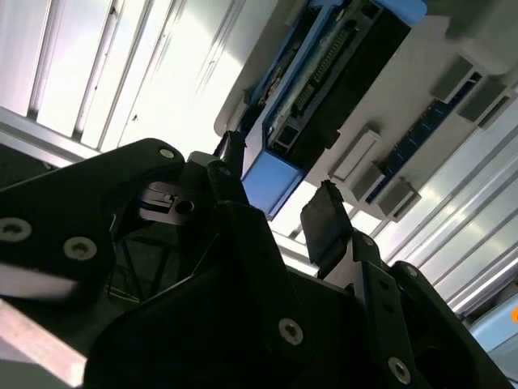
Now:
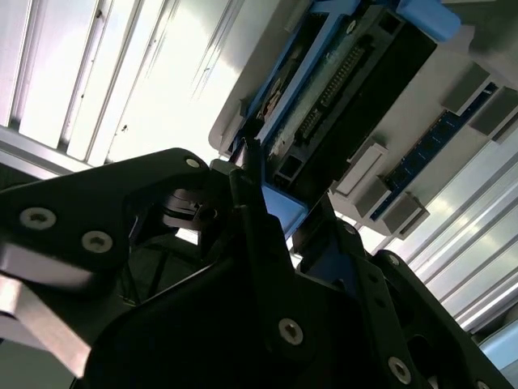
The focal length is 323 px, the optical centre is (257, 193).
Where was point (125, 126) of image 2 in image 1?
[136, 116]
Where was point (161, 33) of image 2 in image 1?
[170, 29]
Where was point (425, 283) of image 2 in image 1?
[419, 266]
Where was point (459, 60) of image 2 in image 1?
[446, 52]
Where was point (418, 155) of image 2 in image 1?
[410, 141]
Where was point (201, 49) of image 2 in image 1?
[206, 44]
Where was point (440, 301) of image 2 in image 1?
[434, 284]
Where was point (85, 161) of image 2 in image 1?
[97, 149]
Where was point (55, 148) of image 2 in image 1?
[70, 137]
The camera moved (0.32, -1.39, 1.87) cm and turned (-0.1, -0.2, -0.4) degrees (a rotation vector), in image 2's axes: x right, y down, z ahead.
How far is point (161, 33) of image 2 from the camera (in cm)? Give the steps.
Same point in image 1: (170, 29)
Lens distortion: small
Without the rotation = (170, 29) rotated by (0.1, 0.2, 0.4) degrees = (172, 28)
Parallax in x = 172 - 161 = 11 px
Pixels from centre = 172 - 257 = -85 px
Depth = (focal length × move right - pixels from centre × move ahead) / parallax = (323 × 0.32 - (-85) × 1.87) / 11 = (103.36 - (-158.95)) / 11 = 262.31 / 11 = 23.8 cm
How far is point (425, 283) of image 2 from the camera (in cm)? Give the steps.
Same point in image 1: (419, 266)
Lens distortion: small
Without the rotation = (419, 266) rotated by (0.1, 0.2, 0.4) degrees = (420, 267)
Parallax in y = 267 - 283 = -16 px
Pixels from centre = 267 - 193 = 74 px
Depth = (focal length × move down - pixels from centre × move ahead) / parallax = (323 × (-1.39) - 74 × 1.87) / (-16) = (-448.97 - 138.38) / (-16) = -587.35 / (-16) = 36.7 cm
